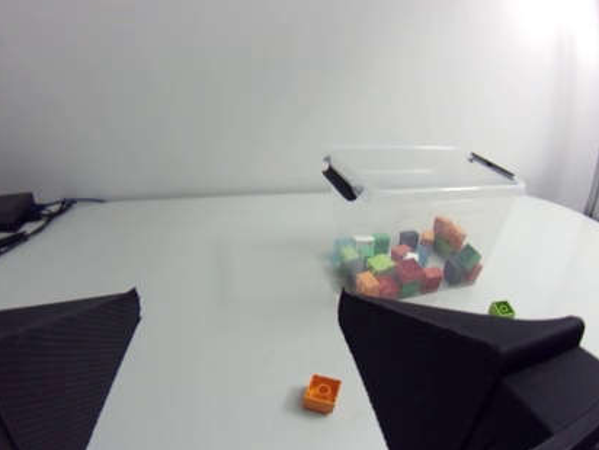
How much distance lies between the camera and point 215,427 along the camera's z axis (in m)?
0.27

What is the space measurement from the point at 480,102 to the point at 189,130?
0.78 metres

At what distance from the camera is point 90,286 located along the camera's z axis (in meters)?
0.43

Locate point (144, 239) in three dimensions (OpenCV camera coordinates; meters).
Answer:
(-0.289, 0.029, 0.571)

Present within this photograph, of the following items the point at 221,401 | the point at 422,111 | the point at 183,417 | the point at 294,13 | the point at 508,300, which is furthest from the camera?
the point at 422,111

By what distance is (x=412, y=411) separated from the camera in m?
0.07

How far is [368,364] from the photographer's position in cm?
9.8

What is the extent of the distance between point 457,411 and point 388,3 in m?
0.81

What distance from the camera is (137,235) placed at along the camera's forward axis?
0.58m

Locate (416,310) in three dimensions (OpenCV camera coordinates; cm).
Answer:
(3.3, 2.3, 8.4)

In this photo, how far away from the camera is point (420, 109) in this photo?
0.76 metres

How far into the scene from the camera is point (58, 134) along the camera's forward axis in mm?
615

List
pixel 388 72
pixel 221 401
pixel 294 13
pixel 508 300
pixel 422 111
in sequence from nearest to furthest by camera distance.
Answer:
pixel 221 401 < pixel 508 300 < pixel 294 13 < pixel 388 72 < pixel 422 111

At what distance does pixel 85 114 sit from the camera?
61.0 centimetres

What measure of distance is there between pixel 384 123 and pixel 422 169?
0.865ft

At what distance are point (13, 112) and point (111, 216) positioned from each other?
0.40 metres

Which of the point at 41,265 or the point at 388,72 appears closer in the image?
the point at 41,265

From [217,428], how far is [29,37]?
0.87m

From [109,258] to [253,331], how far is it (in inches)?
11.95

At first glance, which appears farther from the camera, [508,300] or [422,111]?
[422,111]

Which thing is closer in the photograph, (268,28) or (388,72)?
(268,28)

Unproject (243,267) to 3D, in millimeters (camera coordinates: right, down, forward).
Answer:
(-88, 67, 515)

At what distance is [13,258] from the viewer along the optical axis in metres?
0.46
